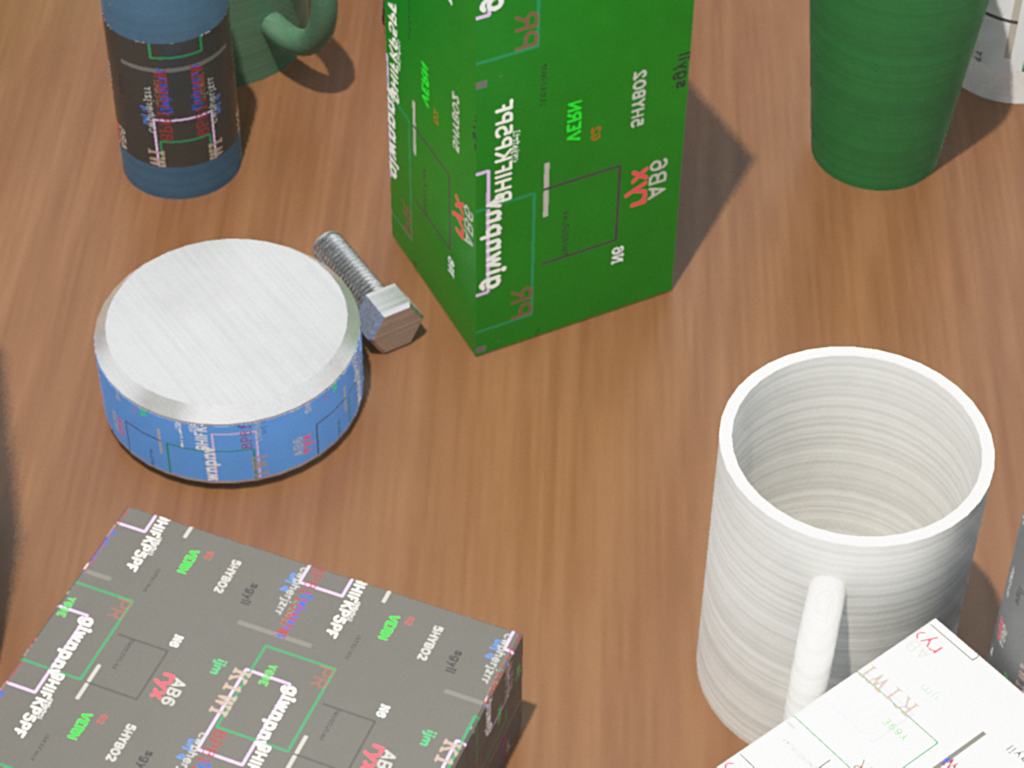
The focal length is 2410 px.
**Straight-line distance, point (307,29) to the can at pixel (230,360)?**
6.6 inches.

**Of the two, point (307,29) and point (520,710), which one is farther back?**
Point (307,29).

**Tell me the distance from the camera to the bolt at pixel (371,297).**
31.6 inches.

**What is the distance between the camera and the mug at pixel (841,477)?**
27.9 inches.

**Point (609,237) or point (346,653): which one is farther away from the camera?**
Point (609,237).

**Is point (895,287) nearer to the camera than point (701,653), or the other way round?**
Point (701,653).

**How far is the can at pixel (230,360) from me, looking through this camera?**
29.8 inches.

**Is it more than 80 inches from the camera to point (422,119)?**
No.

